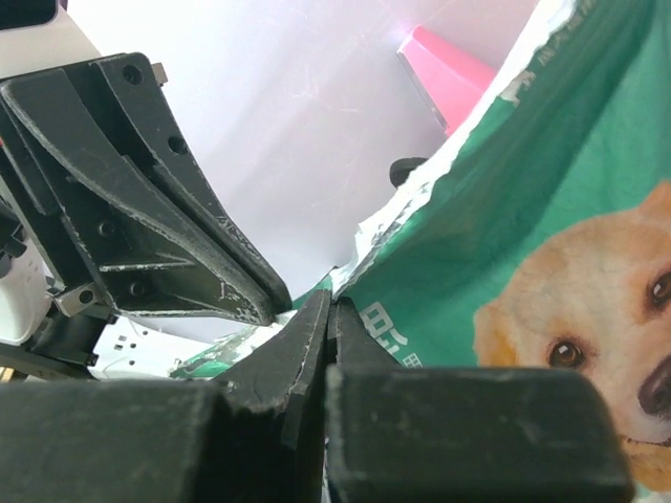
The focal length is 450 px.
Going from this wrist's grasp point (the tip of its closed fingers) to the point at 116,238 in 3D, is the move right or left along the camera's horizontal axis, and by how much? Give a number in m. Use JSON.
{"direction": "left", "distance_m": 0.090}

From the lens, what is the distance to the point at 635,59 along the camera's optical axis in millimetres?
117

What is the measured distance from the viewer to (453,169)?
0.411ft

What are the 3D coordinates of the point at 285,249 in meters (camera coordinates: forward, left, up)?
(0.790, 0.086, 0.003)

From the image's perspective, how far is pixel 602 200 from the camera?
0.441ft

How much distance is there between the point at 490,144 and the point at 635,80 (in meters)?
0.043

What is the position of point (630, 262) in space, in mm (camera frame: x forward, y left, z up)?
(136, -92, -3)

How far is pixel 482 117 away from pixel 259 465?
0.101 m

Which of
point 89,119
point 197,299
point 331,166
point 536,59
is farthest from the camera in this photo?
point 331,166

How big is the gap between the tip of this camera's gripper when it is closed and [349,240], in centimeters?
65.4

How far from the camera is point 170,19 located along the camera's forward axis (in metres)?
0.570

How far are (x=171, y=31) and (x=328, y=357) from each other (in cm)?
60.4

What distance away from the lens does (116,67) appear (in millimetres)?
177

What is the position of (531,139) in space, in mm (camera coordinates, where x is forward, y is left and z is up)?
(127, -56, 32)

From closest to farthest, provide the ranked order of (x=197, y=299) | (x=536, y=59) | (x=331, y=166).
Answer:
(x=536, y=59) < (x=197, y=299) < (x=331, y=166)

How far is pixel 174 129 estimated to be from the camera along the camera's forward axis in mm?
187

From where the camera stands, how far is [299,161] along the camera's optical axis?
705 millimetres

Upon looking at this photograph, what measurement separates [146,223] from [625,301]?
16.7cm

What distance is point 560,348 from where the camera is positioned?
0.494ft

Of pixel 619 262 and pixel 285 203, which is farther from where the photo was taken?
pixel 285 203

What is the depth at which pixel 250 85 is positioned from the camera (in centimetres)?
62.9

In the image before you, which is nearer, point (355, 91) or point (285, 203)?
point (355, 91)

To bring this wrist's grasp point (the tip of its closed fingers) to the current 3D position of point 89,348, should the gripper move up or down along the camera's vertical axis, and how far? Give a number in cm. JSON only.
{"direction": "down", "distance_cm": 8.4}

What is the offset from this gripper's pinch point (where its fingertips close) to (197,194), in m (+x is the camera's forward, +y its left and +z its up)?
(0.028, 0.053, 0.039)

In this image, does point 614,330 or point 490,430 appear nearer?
point 490,430

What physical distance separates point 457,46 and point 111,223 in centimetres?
61.1

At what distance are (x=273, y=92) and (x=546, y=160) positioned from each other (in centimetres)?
56.7
